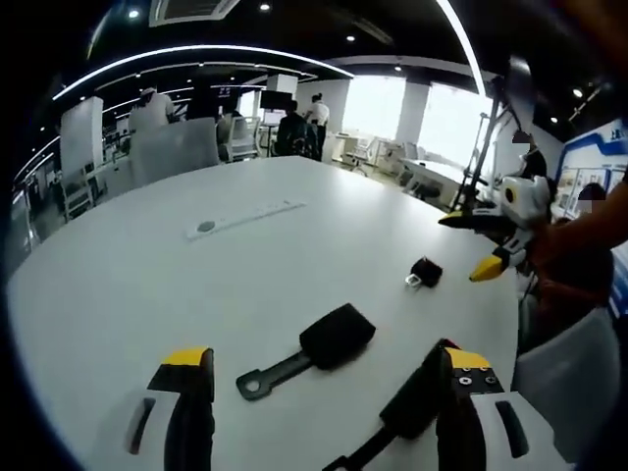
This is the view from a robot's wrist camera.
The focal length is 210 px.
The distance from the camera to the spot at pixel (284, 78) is 3.89 metres.
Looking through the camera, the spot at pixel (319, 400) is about 0.17 metres away.
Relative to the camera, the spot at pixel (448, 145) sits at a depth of 3.19 metres.
